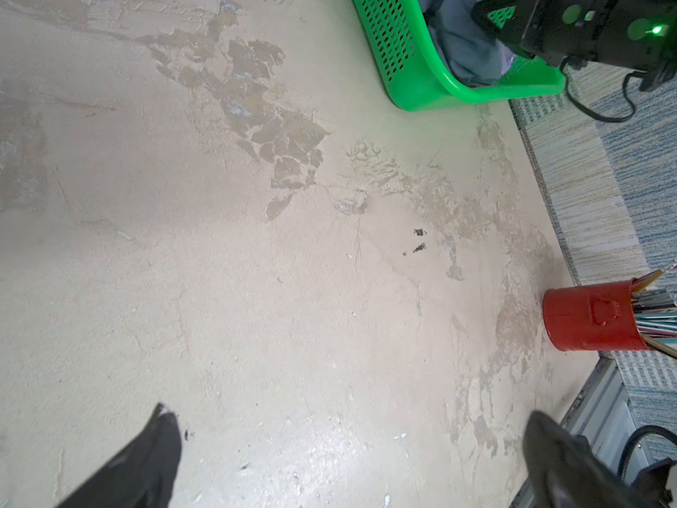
Tell me the distance from the camera to pixel [165, 319].
=> about 25.2 cm
Estimate the extra distance from the camera to pixel [452, 184] compared with pixel [311, 149].
=> about 12.4 cm
Is the separation between pixel [246, 30] and the camera under 40 cm? True or false?
=> true
Estimate the distance between the camera and pixel [417, 305].
=> about 38.9 cm
whats closer to the camera pixel [85, 166] or pixel [176, 92]
=> pixel [85, 166]
